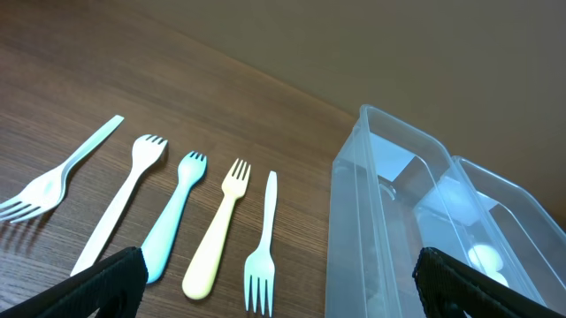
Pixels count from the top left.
Identify whether the pale white fork at pixel (40, 197) is left or right of the gripper in the image. Horizontally, the pale white fork at pixel (40, 197) is offset from the gripper to the left.
If I'm looking through this camera, how far away is the pale white fork at pixel (40, 197), in cm? No need to be exact. Along the camera's viewing axis, the pale white fork at pixel (40, 197) is 21 centimeters out.
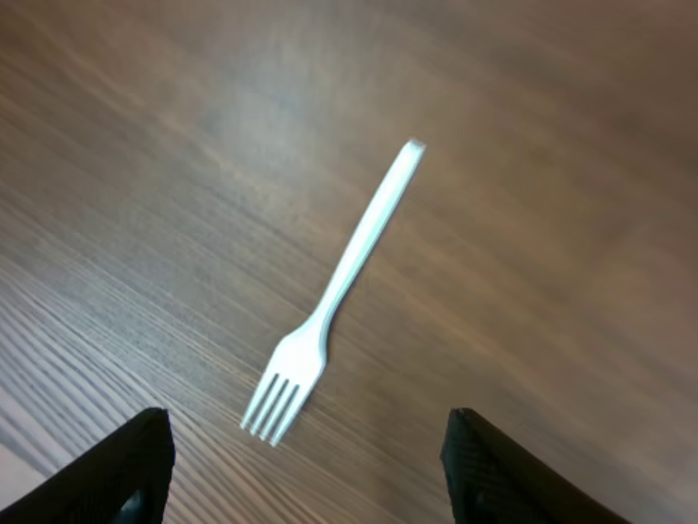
If I'm looking through this camera, how far away is the pale white fork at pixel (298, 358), in cm? No need to be exact. Along the camera's viewing axis, the pale white fork is 25 centimeters out.
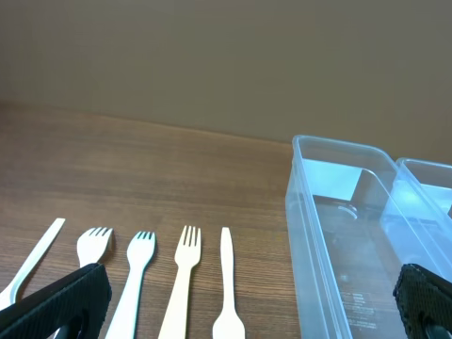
If I'm looking through this camera, how far away is the pale white fork at pixel (174, 310), in cm? No need to be exact. Along the camera's viewing axis, the pale white fork at pixel (174, 310) is 27 centimeters out.
